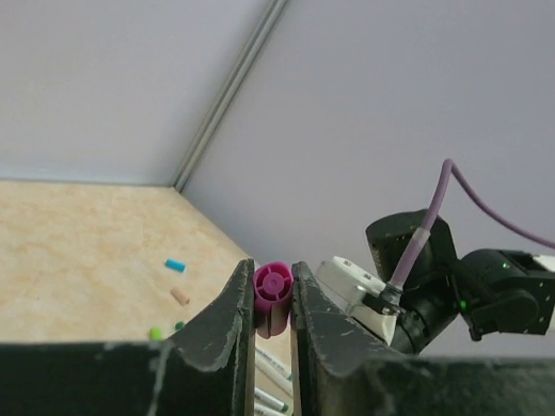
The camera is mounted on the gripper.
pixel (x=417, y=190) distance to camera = 78.1 cm
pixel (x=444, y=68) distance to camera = 75.9 cm
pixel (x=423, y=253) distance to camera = 36.5 cm
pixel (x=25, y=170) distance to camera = 67.3 cm
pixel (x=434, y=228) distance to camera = 36.4 cm
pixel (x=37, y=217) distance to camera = 59.5 cm
